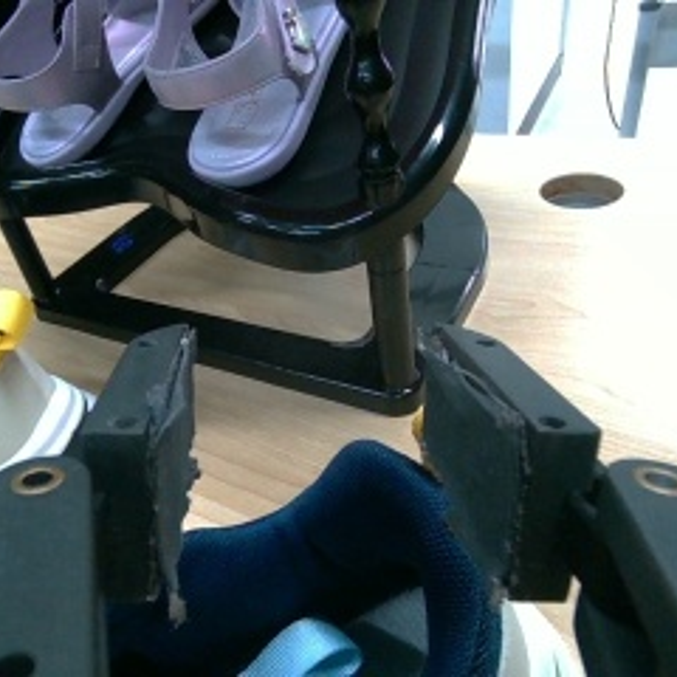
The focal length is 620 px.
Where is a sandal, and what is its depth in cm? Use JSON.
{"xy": [258, 86], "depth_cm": 22.7}
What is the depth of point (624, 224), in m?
0.362
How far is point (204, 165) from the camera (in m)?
0.262
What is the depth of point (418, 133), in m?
0.234
